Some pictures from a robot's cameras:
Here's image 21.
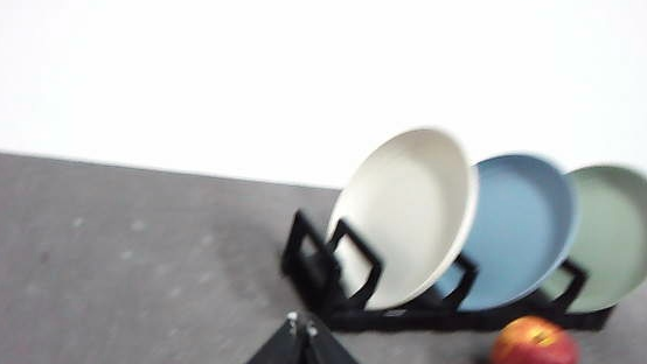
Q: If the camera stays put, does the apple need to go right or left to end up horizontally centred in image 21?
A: left
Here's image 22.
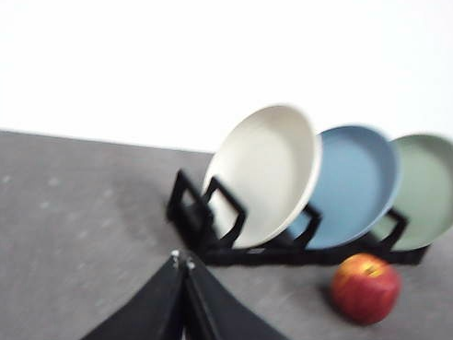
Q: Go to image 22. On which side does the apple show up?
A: right
